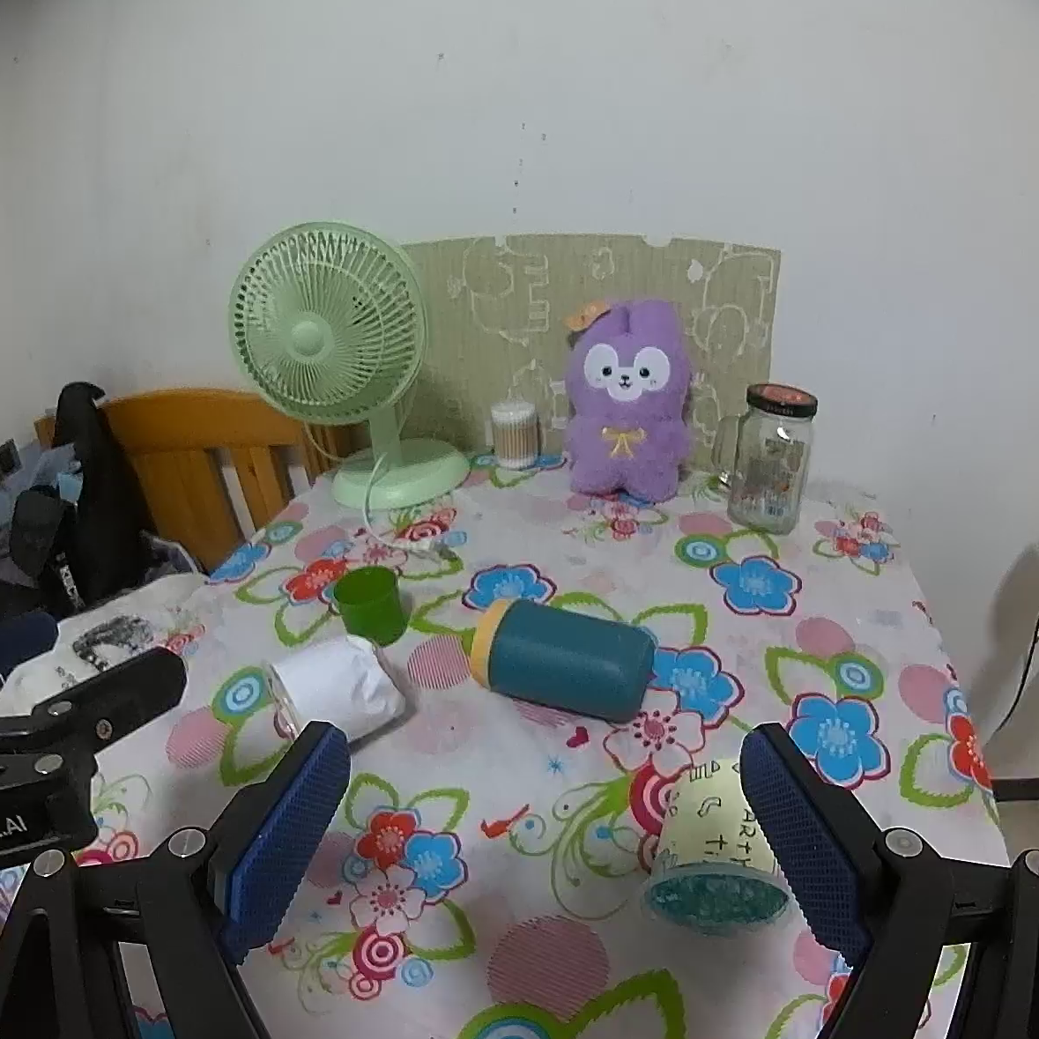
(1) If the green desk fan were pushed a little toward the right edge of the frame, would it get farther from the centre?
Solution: no
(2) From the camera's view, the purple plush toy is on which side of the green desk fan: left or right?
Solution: right
